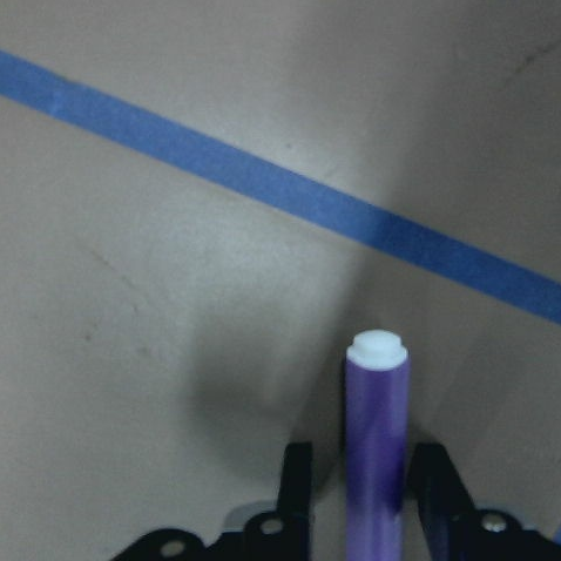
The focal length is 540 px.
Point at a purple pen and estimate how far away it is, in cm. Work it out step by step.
Location: (377, 356)
Edges: (346, 445), (404, 445)
Apparent size = 404 − 346 = 58 px
True size ≈ 1.5 cm
Distance = focal length × true size / apparent size = 540 × 1.5 / 58 = 14.0 cm
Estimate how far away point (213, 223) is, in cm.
13.7
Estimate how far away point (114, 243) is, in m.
0.139
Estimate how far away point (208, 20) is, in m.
0.125
